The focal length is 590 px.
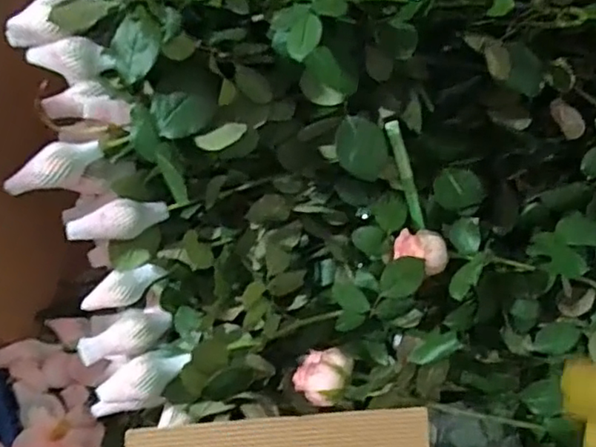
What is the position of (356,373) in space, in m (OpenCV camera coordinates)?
(0.056, 0.144, 0.564)

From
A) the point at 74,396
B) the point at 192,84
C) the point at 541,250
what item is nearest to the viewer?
the point at 192,84

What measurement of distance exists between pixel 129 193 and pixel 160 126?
88 mm

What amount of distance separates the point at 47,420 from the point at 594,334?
54.4 cm

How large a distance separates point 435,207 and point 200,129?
233 millimetres

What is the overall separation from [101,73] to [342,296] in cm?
30.0

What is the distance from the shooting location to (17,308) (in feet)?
2.214

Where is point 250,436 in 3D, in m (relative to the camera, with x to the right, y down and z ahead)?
(-0.034, 0.154, 0.431)

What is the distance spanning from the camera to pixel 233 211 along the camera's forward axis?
0.575 metres

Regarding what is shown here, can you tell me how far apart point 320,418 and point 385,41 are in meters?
0.329

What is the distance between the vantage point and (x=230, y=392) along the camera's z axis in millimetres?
531

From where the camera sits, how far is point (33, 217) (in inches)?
26.30

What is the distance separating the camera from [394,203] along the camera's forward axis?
584 mm

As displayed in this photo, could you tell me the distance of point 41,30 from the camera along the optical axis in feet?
1.778

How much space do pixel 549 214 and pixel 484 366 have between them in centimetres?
16.2

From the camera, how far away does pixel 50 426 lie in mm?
605

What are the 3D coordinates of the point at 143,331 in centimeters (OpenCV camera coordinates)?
(-14.4, 10.1, 56.3)

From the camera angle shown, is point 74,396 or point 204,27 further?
point 74,396

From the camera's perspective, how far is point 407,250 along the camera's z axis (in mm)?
559

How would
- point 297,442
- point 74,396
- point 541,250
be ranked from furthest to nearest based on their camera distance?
point 74,396
point 541,250
point 297,442

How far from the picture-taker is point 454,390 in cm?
55.4

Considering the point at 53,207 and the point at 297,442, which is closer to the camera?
the point at 297,442

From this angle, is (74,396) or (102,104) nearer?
(102,104)
